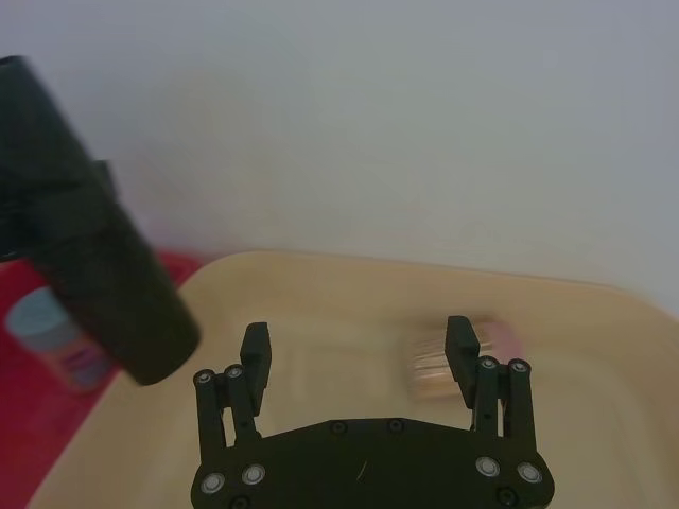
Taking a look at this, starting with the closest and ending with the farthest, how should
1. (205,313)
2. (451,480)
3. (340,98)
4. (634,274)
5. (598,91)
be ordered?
(451,480) → (598,91) → (340,98) → (634,274) → (205,313)

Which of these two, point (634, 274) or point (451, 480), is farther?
point (634, 274)

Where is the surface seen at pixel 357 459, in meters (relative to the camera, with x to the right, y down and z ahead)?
(0.004, 0.050, 0.102)

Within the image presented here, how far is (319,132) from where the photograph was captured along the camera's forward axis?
0.890 ft

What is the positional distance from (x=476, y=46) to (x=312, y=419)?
27.1cm

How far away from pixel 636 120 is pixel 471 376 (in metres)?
0.174

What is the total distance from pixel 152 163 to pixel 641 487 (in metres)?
0.408

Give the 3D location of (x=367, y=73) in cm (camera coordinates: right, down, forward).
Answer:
(1.5, -10.4, 23.8)

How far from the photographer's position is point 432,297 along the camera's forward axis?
327 mm

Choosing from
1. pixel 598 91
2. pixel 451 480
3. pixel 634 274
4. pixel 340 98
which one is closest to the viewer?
pixel 451 480

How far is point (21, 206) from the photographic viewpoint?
154mm

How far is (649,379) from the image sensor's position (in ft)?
0.929

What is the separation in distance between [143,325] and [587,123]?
0.256 meters

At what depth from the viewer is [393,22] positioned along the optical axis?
8.53 inches

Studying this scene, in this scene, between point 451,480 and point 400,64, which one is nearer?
point 451,480

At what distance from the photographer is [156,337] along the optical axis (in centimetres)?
21.2

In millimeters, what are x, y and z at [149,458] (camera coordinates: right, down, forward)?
(-132, 140, 283)

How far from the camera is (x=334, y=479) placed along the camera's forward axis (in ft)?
0.317

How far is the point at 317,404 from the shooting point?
32.5cm

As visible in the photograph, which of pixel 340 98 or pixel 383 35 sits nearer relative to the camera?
pixel 383 35

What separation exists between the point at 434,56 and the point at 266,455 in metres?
0.208

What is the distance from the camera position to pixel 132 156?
0.325 m

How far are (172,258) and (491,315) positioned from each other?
0.268m
